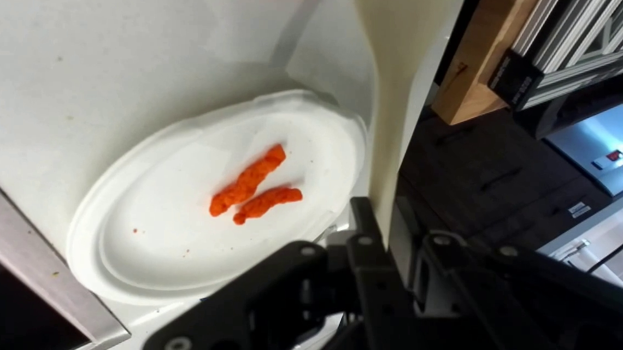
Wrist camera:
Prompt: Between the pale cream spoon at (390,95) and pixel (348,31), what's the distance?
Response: 0.035 m

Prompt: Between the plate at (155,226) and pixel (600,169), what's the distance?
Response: 2.034 m

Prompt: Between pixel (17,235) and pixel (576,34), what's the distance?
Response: 0.351 m

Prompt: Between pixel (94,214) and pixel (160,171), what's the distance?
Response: 0.030 m

